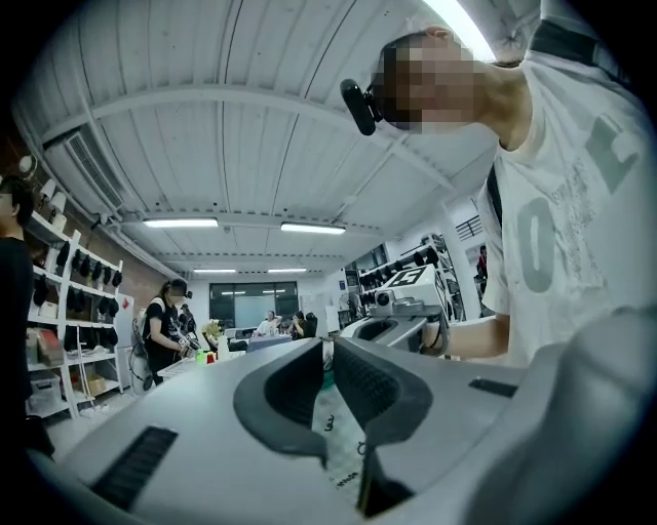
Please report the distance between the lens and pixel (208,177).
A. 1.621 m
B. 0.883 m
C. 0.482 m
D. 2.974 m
A
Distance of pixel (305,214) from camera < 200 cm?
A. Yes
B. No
B
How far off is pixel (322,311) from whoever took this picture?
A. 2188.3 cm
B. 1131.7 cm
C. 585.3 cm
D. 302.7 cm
C
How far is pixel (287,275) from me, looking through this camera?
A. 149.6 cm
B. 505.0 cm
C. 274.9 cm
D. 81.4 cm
B
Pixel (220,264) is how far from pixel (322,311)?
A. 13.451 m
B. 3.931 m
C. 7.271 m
B
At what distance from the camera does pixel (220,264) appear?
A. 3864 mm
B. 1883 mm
A
